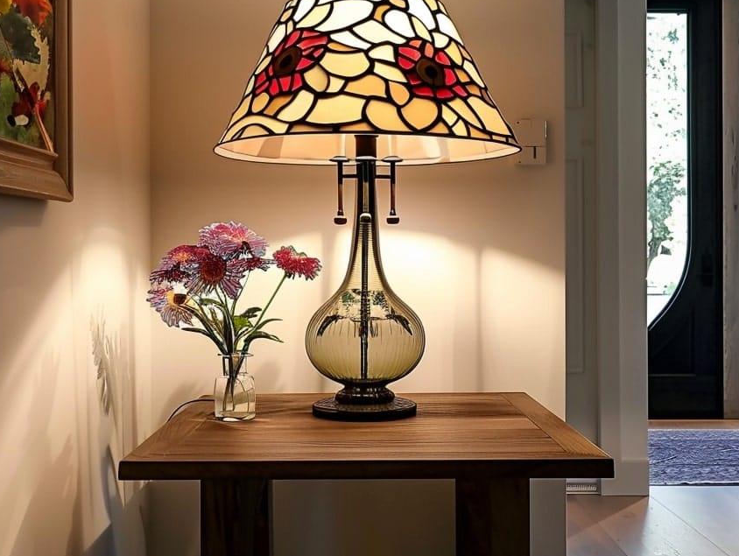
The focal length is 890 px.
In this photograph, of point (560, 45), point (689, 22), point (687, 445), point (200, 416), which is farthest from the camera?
point (689, 22)

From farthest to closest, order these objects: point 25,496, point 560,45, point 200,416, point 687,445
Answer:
1. point 687,445
2. point 560,45
3. point 200,416
4. point 25,496

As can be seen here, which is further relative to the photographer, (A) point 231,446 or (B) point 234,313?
(B) point 234,313

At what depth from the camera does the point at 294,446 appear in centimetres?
129

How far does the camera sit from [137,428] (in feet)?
6.02

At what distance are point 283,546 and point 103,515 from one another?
0.44 meters

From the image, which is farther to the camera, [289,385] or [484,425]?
[289,385]

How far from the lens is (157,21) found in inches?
74.0

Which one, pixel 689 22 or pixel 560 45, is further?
pixel 689 22

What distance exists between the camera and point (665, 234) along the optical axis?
484 centimetres

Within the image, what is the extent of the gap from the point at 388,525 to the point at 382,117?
99cm

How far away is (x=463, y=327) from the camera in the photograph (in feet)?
6.25

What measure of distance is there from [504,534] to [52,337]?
0.74 meters

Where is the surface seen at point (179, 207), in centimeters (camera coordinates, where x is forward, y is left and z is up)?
(190, 40, 15)

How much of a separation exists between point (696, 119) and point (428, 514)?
11.8 feet

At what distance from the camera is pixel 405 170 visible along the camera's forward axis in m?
1.88

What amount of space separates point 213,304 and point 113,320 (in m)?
0.25

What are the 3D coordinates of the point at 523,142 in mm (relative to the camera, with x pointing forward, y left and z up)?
(1863, -325, 287)

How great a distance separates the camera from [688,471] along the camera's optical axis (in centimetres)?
360

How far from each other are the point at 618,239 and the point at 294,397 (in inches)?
74.4

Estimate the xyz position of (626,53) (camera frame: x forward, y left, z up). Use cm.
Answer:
(328, -96, 84)

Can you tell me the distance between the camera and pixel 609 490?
3251mm

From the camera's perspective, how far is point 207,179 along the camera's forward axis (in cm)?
189
